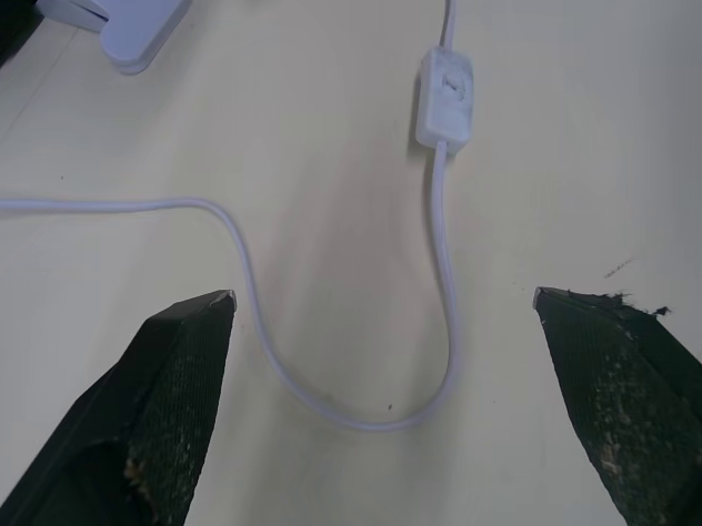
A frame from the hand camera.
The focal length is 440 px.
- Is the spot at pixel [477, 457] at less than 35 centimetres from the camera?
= yep
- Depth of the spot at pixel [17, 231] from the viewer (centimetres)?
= 23.0
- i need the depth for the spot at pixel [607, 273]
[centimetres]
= 20.5
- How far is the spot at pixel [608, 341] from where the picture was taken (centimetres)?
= 7.5
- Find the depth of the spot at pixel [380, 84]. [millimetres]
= 251
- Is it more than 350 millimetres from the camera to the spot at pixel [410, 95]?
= nope
